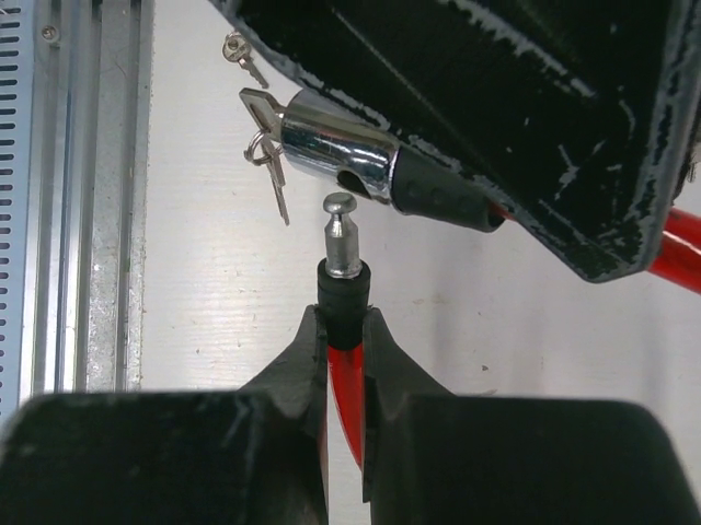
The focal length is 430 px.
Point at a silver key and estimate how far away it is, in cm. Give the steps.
Pixel: (237, 49)
Endpoints: (226, 39), (265, 78)
Size in the image = √((265 − 226)² + (78 − 39)²) = 55 px
Physical size ≈ 4.0 cm
Distance from the camera = focal length × physical size ÷ size in the image = 430 × 4.0 ÷ 55 = 31.3 cm
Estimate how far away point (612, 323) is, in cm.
27.1
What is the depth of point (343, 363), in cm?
13.0
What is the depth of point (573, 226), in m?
0.072
